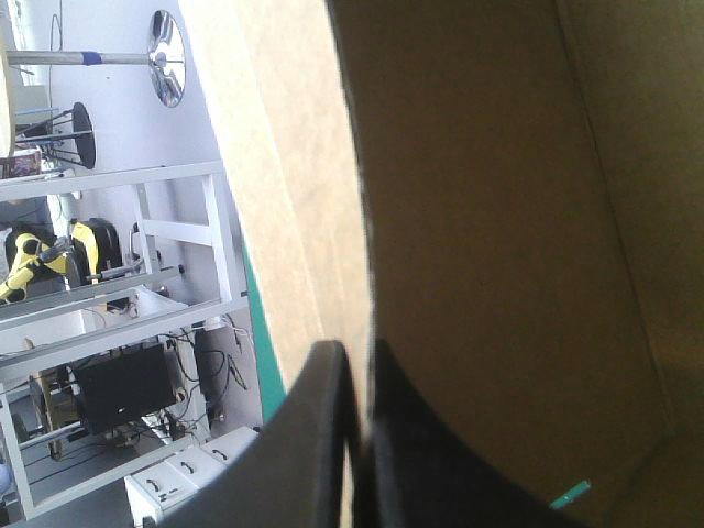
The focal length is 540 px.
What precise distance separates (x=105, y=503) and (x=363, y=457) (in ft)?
11.435

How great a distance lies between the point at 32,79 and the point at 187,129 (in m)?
2.425

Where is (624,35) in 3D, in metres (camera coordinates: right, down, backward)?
(0.112, -0.081, -0.222)

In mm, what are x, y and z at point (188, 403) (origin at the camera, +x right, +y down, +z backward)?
(-853, 895, -2940)

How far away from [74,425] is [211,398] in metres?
0.740

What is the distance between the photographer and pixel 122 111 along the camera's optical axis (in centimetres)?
319.6

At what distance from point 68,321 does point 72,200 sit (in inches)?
47.27

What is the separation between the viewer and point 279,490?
66 mm

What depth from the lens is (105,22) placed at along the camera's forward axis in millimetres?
3133

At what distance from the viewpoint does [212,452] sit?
7.885ft

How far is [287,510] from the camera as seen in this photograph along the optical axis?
0.201ft

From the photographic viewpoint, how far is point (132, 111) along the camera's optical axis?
3083 mm

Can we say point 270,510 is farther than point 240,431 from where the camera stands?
No

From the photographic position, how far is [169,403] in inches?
115.43

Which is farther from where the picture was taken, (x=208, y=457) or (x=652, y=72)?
(x=208, y=457)

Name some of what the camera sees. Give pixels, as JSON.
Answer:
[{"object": "box", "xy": [473, 220]}]

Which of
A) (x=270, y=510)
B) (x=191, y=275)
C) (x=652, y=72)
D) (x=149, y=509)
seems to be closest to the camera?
(x=270, y=510)

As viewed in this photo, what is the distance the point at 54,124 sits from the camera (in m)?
4.190
